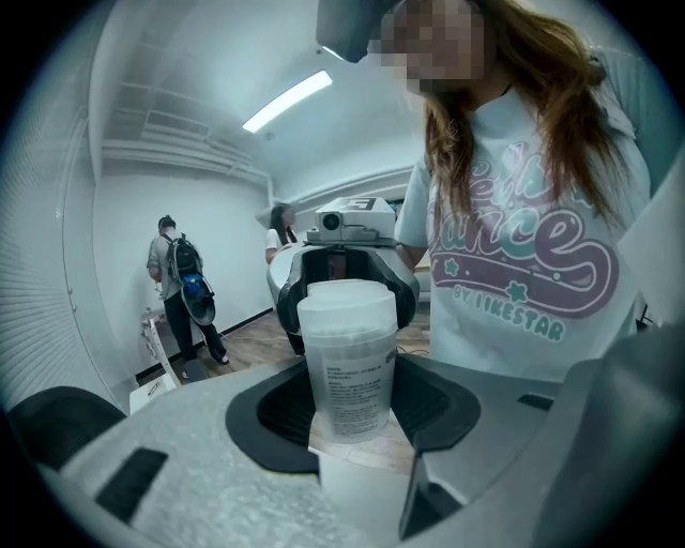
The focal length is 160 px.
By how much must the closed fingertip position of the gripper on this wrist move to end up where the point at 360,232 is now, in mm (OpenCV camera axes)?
(5, -98, 57)

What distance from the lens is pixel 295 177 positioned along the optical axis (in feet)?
9.254

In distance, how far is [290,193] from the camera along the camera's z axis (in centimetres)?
292.4

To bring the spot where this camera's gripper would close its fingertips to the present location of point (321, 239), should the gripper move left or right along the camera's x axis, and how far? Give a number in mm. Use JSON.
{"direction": "left", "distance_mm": 36}

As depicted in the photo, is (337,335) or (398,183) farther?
(398,183)

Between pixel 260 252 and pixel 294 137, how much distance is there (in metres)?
2.260

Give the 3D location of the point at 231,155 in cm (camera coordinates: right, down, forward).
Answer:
(-185.3, -191.6, 190.3)

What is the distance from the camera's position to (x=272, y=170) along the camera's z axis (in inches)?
111.30

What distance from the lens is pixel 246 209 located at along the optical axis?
104.54 inches

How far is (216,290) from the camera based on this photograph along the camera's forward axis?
6.964ft

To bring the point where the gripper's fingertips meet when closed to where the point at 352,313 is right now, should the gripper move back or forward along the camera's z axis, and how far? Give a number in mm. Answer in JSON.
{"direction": "back", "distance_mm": 45}

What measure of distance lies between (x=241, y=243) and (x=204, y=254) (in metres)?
0.700

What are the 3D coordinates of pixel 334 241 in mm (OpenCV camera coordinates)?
(-14, -36, 168)

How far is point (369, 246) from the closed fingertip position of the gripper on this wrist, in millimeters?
99

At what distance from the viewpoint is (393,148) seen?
7.088 feet

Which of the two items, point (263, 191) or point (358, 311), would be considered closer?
point (358, 311)

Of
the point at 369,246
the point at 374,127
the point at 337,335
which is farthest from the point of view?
the point at 374,127

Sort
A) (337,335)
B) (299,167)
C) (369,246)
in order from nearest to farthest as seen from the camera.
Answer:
(337,335)
(369,246)
(299,167)

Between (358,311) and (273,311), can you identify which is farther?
(273,311)

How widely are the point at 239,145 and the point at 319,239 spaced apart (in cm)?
334.6

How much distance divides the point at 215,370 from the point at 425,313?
2.811 meters

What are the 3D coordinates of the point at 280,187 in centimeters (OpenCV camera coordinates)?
(-138.5, -182.0, 298.0)

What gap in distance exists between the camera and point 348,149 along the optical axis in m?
2.397

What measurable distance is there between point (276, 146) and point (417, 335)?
12.454ft

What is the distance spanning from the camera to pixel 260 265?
2.948 meters

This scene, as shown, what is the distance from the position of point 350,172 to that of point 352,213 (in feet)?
9.387

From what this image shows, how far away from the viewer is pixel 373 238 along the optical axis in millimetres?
168
